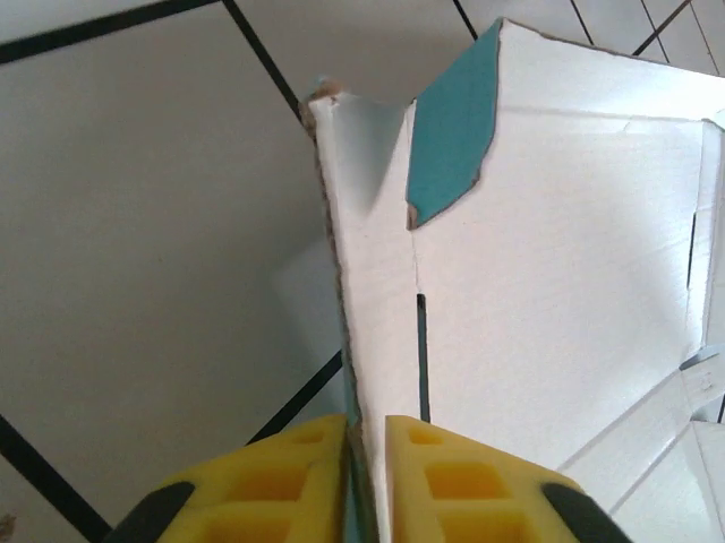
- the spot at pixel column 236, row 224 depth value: 11.4 cm
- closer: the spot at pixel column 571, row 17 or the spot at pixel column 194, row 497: the spot at pixel column 194, row 497
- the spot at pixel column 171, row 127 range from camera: 10.8 cm
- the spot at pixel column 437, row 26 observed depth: 17.2 cm
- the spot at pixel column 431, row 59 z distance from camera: 16.7 cm
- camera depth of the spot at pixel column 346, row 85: 14.2 cm
